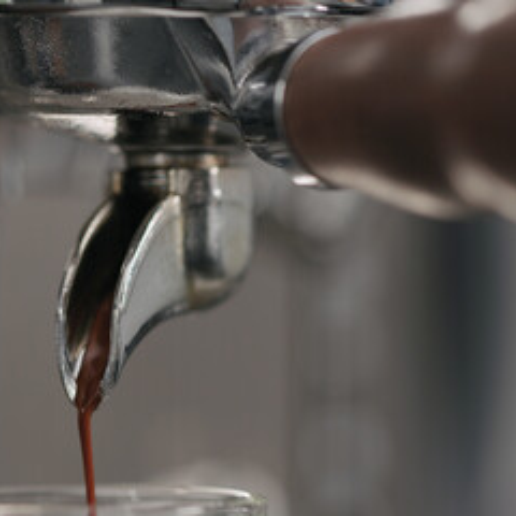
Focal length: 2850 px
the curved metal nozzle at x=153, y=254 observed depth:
46.8cm
